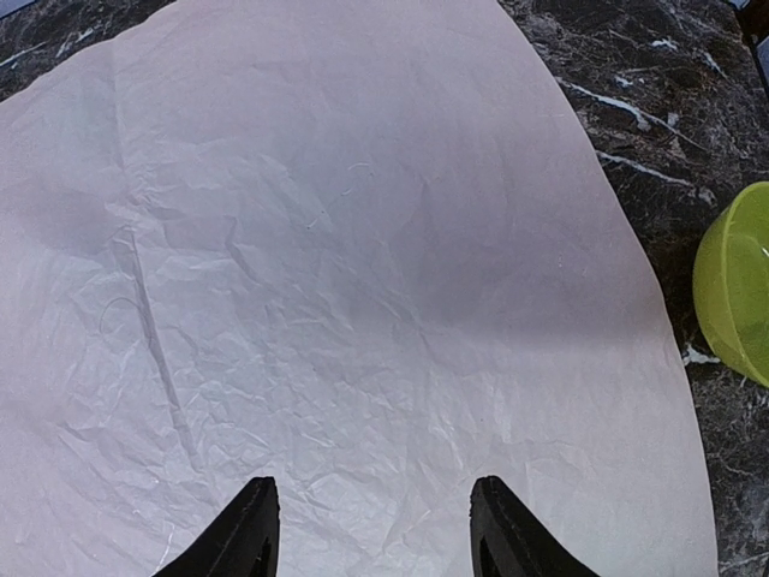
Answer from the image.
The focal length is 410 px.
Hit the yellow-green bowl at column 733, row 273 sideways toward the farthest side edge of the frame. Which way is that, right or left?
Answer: left
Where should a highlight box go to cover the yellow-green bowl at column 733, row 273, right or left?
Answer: right
